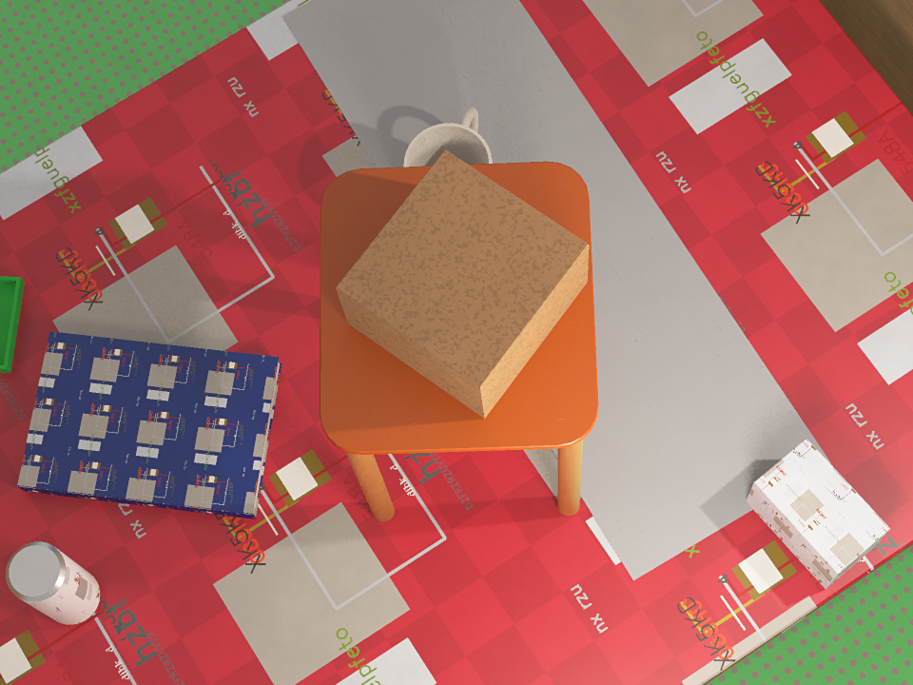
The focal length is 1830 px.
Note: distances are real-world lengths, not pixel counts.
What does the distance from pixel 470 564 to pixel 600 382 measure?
0.21 meters

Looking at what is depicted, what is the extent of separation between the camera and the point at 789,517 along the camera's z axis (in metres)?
1.62

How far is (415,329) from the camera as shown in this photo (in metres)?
1.35

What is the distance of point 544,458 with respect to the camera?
1730mm

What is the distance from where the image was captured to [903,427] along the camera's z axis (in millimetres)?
1721

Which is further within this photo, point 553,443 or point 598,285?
point 598,285

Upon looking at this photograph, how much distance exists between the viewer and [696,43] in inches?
72.99

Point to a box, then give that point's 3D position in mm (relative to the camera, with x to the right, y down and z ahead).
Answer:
[464,283], at (6, -44, 1361)

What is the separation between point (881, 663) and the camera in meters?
2.54

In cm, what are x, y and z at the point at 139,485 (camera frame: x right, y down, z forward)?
(-29.9, 13.5, 172.1)

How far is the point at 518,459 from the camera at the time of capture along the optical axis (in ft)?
5.68

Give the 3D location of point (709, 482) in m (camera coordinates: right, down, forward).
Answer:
(0.238, 0.132, 1.713)

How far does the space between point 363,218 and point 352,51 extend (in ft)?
1.46

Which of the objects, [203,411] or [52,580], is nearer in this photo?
[52,580]

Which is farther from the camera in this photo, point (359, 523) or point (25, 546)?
point (359, 523)

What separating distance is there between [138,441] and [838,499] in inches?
25.69

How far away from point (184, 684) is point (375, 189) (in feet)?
1.70

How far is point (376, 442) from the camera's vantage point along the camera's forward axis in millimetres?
1416
